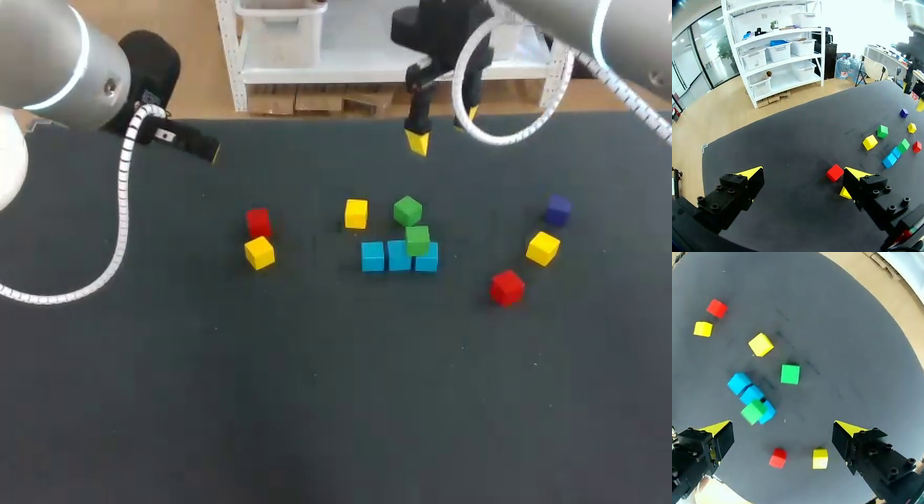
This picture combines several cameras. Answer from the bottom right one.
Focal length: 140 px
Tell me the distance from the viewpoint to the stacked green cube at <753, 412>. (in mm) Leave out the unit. 220
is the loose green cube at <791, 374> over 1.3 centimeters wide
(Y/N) Y
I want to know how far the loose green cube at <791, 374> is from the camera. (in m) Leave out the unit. 0.237
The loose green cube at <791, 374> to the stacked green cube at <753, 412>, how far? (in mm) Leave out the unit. 91
